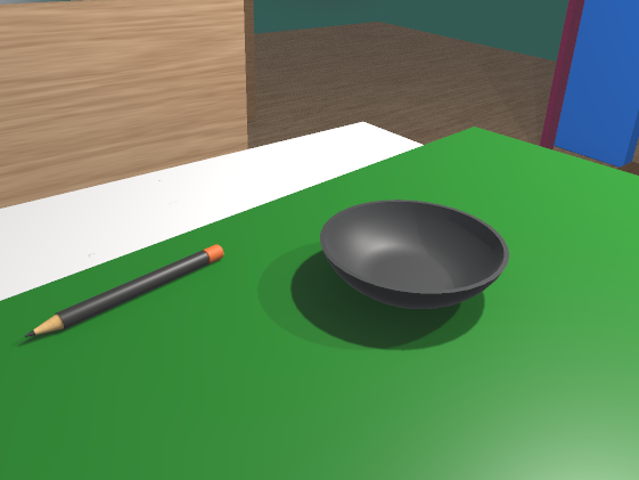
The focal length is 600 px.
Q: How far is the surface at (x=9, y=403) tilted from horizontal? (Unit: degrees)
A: 0
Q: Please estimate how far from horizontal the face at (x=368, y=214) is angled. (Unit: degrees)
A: 62
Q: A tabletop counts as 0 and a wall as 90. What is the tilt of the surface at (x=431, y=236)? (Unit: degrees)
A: 42
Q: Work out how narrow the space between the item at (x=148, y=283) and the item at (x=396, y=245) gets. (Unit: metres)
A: 0.068
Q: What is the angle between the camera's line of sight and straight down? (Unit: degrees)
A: 61
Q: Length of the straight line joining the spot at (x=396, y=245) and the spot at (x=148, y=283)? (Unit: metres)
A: 0.160
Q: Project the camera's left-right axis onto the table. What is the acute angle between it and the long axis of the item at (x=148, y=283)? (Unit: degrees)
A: 47
